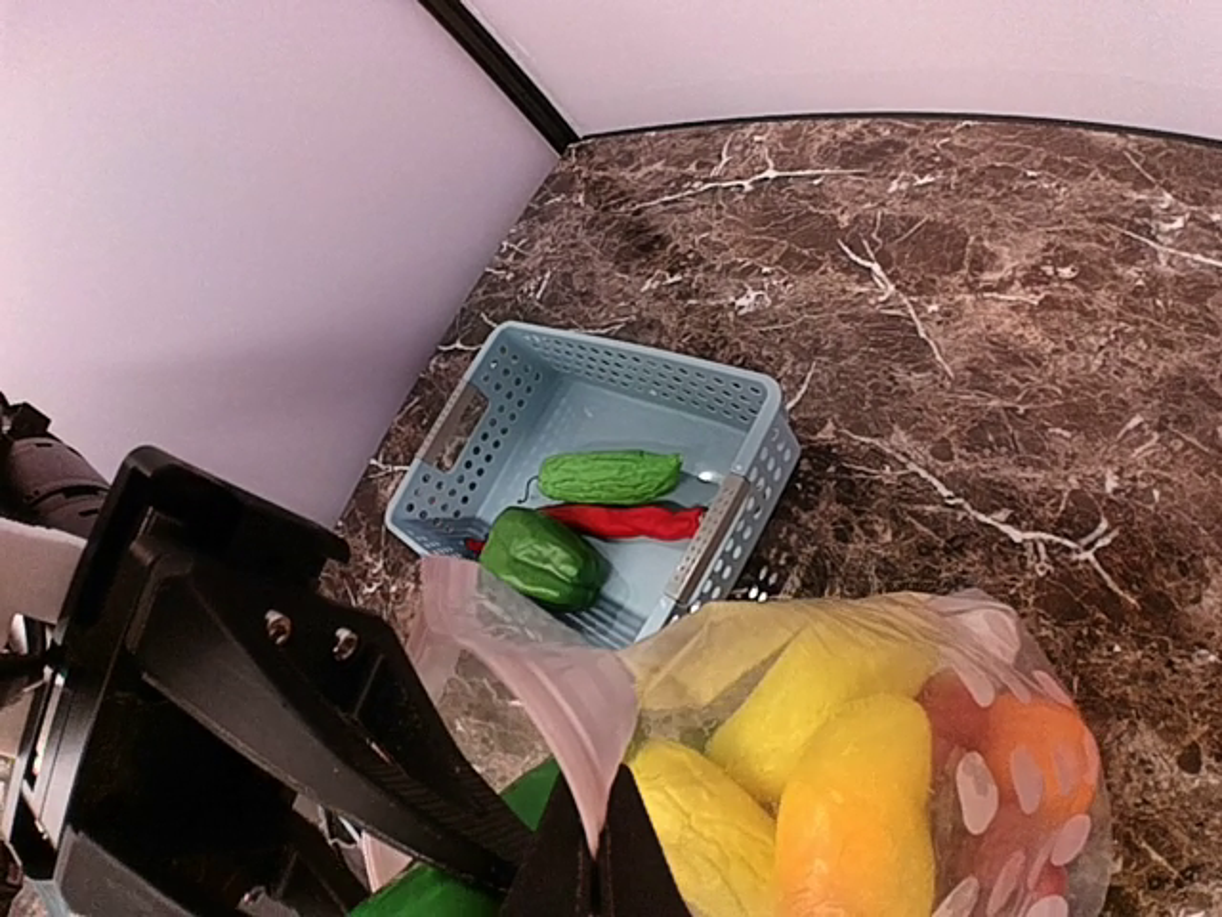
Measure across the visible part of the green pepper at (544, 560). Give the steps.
Actual size ≈ 8.8 cm
Opposite edges: (491, 533), (600, 588)
Apparent size = sqrt((600 - 491)^2 + (588 - 533)^2) = 122 px
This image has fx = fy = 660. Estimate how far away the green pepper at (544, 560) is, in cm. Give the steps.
Depth = focal length * actual size / apparent size = 660 * 8.8 / 122 = 47.6 cm
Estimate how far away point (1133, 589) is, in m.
0.275
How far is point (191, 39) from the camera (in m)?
0.512
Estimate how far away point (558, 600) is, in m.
0.451
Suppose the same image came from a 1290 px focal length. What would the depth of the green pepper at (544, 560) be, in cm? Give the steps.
Depth = focal length * actual size / apparent size = 1290 * 8.8 / 122 = 93.0 cm
